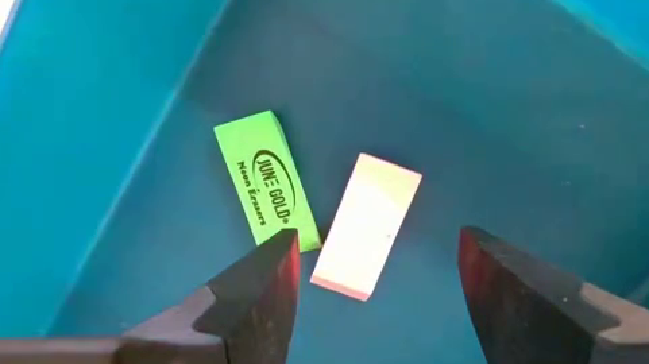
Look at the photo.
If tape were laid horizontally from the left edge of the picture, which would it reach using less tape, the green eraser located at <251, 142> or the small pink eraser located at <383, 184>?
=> The green eraser.
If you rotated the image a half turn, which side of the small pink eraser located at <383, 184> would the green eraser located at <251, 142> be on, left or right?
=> Right.
